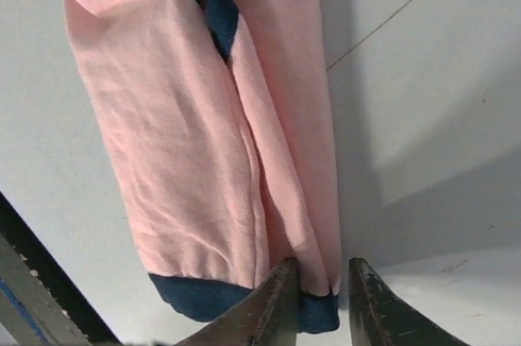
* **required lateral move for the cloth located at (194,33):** Left.
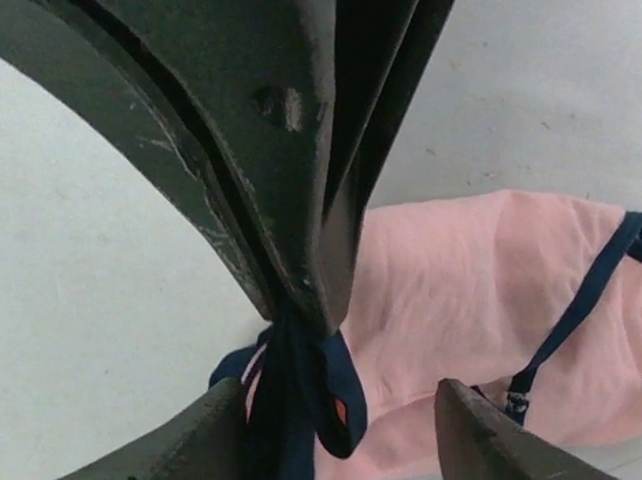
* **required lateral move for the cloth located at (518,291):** Right.
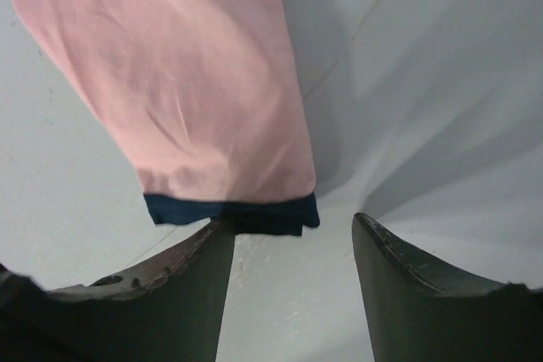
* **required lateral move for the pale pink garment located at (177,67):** Left.
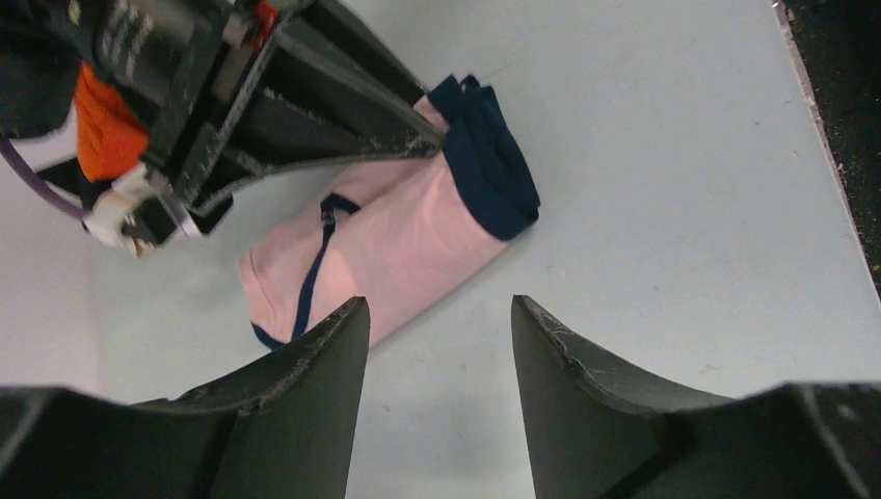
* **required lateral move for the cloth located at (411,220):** Left.
